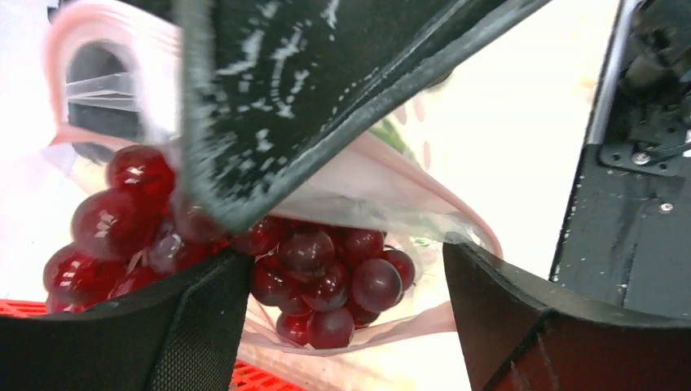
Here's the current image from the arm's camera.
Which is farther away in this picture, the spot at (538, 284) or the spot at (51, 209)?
The spot at (51, 209)
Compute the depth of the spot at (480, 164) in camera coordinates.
403 mm
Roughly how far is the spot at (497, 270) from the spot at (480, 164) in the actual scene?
325 mm
